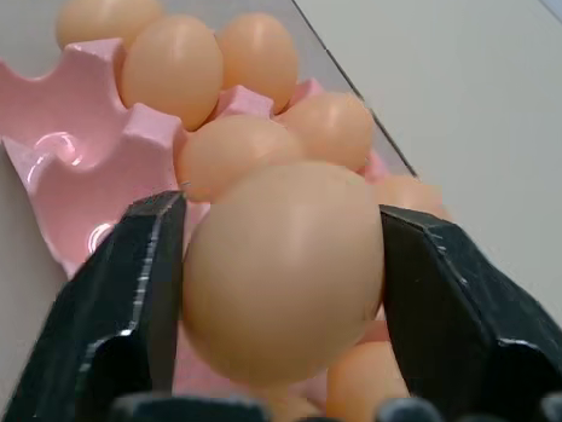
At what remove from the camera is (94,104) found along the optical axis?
17.6cm

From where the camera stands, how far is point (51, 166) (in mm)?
143

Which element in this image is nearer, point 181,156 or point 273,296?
point 273,296

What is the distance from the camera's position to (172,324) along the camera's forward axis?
0.262 ft

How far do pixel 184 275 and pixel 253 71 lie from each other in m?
0.133

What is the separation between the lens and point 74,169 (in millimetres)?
151

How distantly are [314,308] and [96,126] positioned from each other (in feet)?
0.427

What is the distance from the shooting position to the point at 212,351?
8.6cm

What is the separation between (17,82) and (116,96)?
3.5cm

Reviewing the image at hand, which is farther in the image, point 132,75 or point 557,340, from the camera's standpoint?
point 132,75

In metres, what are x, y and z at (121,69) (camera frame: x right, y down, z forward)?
(-0.064, -0.057, 0.184)

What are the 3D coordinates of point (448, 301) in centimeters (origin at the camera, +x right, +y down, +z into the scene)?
(2.4, 1.3, 7.2)

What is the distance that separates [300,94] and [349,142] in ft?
0.133

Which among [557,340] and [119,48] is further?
[119,48]

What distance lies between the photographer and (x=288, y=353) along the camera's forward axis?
8.4cm

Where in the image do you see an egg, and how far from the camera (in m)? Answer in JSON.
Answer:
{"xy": [284, 273], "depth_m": 0.081}

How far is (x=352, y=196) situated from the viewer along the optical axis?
3.57 inches

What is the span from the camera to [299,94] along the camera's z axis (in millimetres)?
224
